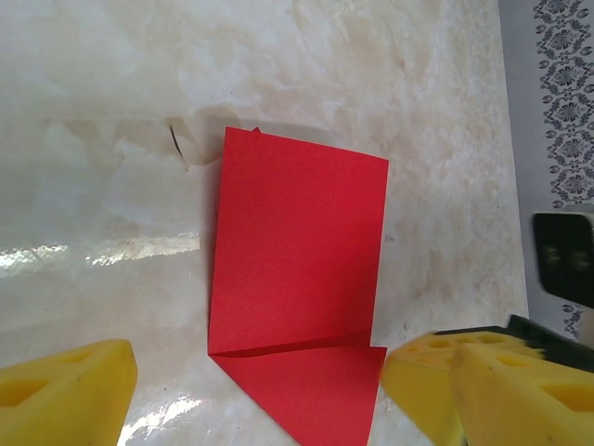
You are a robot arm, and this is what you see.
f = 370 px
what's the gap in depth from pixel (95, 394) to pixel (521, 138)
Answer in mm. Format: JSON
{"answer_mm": 549}

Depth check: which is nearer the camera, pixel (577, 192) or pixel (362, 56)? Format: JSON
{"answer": "pixel (362, 56)"}

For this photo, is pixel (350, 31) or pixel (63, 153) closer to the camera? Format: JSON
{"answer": "pixel (63, 153)"}

